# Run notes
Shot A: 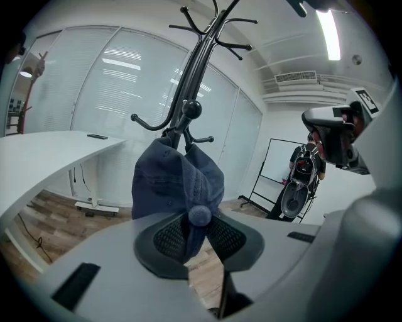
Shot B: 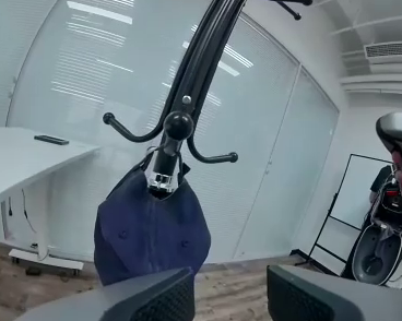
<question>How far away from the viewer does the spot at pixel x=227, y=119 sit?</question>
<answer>The camera is 1.35 m from the spot at pixel x=227, y=119.</answer>
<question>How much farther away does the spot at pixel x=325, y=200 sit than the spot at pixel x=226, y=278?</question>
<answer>The spot at pixel x=325, y=200 sits 0.50 m further back.</answer>
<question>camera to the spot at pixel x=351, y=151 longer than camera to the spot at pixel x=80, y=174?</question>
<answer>Yep</answer>
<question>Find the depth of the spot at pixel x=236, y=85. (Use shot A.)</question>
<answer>Estimated at 1.40 m.</answer>
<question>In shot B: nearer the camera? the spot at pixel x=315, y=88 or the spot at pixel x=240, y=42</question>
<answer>Going with the spot at pixel x=240, y=42.</answer>
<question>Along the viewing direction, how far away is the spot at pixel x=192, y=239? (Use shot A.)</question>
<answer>About 0.08 m.</answer>
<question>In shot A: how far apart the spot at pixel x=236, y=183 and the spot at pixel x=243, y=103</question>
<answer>I get 1.75 m.</answer>
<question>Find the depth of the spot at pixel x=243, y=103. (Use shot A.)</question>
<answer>The spot at pixel x=243, y=103 sits about 1.59 m away.</answer>
